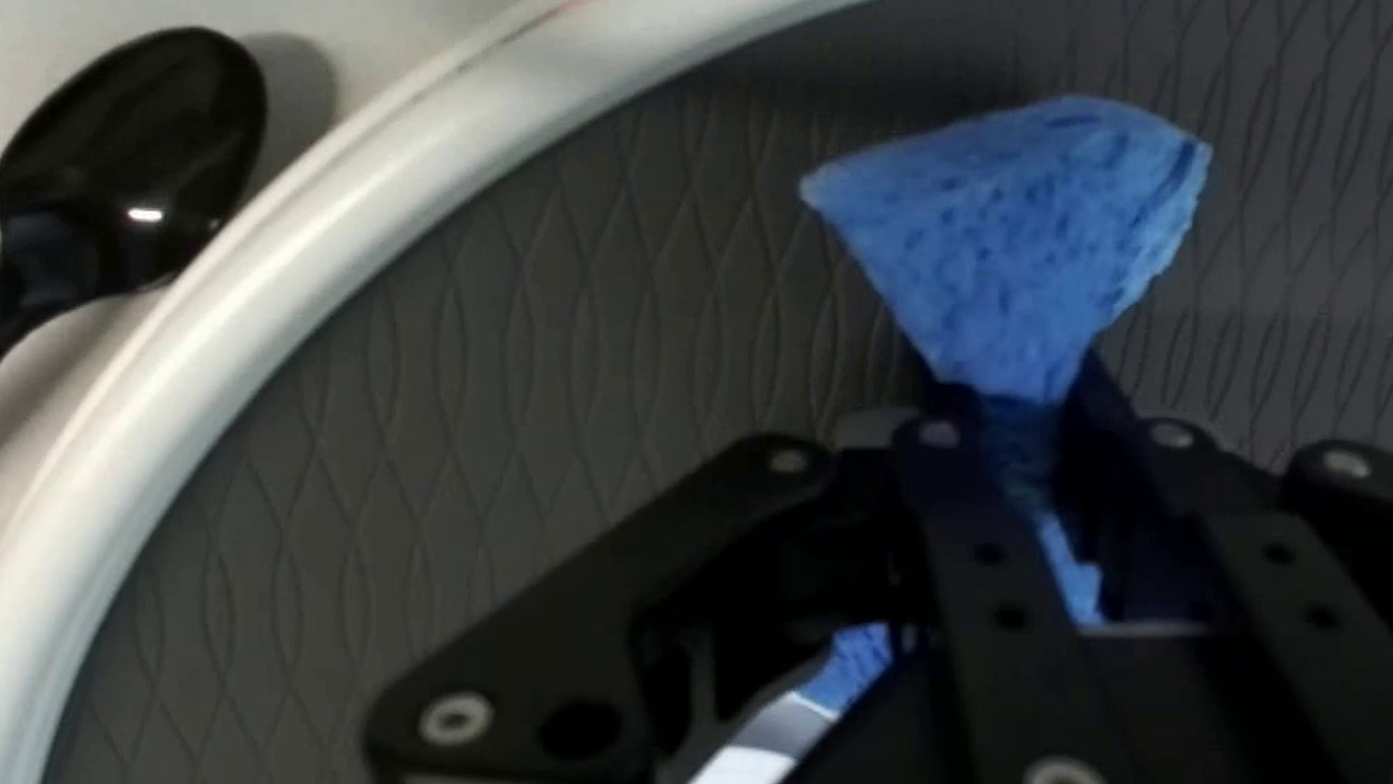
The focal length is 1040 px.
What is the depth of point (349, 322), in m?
0.16
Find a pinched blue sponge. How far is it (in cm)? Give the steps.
Position in the image: (1011, 218)
Edges: (895, 317), (1160, 119)
Apparent size = √((1160 - 895)² + (317 - 119)²) = 331 px
Physical size ≈ 4.5 cm
Distance from the camera = focal length × physical size / apparent size = 1040 × 4.5 / 331 = 14.1 cm
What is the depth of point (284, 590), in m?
0.18
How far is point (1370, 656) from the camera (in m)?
0.08
